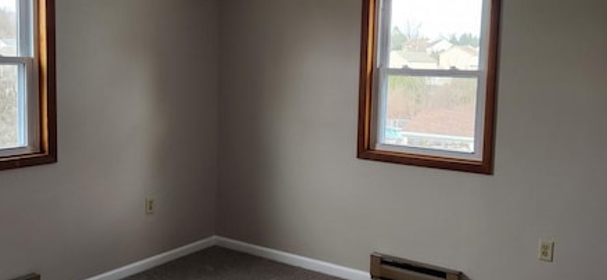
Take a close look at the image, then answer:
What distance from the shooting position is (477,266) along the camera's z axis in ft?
10.5

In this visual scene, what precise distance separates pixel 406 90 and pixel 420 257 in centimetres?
102

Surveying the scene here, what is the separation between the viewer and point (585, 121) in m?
2.82

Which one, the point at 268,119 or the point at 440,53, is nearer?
the point at 440,53

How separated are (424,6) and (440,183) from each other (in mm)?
1063

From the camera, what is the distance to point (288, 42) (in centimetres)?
373

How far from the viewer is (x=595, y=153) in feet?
9.24

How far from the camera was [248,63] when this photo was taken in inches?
155

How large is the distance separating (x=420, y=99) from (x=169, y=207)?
6.06ft

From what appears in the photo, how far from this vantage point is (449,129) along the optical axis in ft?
10.8

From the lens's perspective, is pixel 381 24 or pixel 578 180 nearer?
pixel 578 180

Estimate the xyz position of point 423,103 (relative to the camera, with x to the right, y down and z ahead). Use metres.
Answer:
(0.73, -0.23, 3.36)

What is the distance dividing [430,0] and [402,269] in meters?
1.64

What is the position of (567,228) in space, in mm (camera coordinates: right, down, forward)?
(1388, 461, 2918)

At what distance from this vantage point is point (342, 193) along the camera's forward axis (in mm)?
3641

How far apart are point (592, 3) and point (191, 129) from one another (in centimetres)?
261

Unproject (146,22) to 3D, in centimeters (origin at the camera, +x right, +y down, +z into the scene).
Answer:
(-100, -75, 348)

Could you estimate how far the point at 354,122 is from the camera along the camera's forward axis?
3.53m

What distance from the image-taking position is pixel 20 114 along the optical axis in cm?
297

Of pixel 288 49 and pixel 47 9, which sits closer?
pixel 47 9

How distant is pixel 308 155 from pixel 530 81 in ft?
4.91
